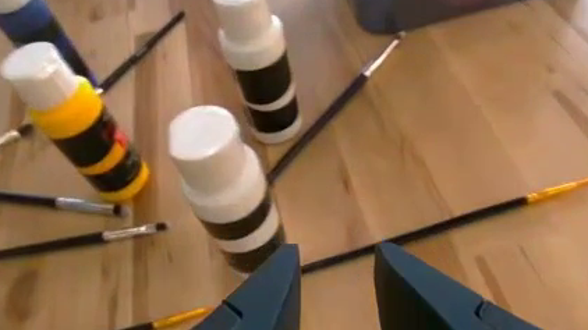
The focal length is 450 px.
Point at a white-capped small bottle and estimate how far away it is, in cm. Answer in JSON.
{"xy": [251, 34], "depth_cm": 22.2}
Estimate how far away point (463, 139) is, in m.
0.27
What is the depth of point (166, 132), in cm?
30.9
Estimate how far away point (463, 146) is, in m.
0.26
